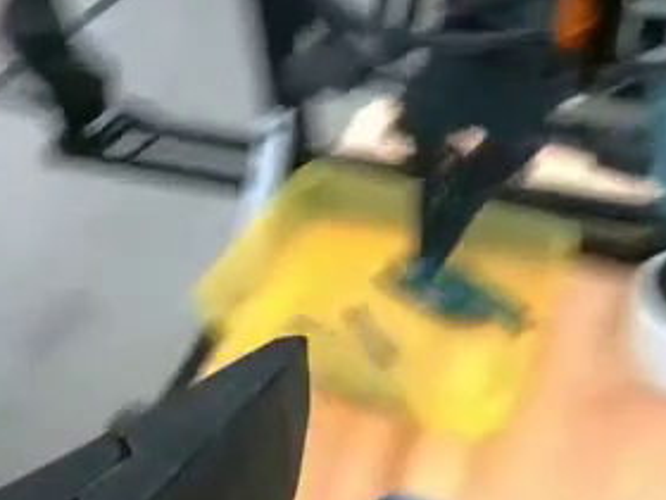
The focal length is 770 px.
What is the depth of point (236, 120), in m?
2.284
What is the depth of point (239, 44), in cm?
260.9
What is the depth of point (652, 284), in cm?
58.3
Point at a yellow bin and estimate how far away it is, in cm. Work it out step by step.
Pixel: (396, 315)
Edge pixels: (223, 252), (545, 336)
Size in pixels = sqrt((545 - 223)^2 + (336 - 252)^2) = 333 px
True size ≈ 26.2 cm
Depth = focal length * true size / size in pixels = 770 * 26.2 / 333 = 60.6 cm
